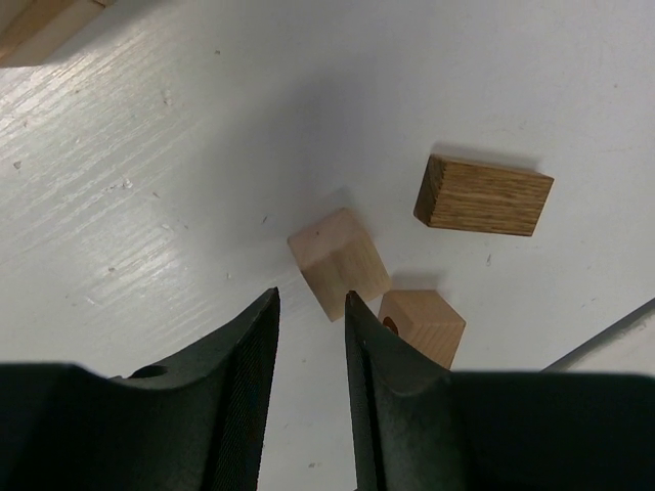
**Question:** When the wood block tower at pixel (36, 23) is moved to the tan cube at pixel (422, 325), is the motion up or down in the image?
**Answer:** down

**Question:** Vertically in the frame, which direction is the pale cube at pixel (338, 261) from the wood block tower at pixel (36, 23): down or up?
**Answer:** down

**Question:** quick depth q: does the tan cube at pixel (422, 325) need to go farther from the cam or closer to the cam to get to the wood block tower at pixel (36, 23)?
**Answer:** closer

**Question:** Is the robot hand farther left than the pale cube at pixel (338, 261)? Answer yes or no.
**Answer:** yes

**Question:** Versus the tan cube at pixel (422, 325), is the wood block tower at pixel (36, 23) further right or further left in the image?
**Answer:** left

